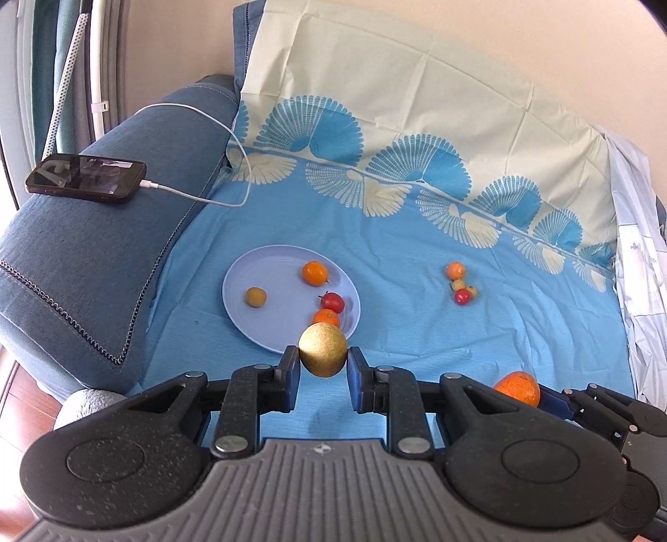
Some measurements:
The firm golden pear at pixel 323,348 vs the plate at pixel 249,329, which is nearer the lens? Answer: The firm golden pear
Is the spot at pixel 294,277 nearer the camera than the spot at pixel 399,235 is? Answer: Yes
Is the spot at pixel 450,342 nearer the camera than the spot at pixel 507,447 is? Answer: No
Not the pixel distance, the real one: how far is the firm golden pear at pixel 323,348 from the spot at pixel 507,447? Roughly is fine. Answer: 4 in
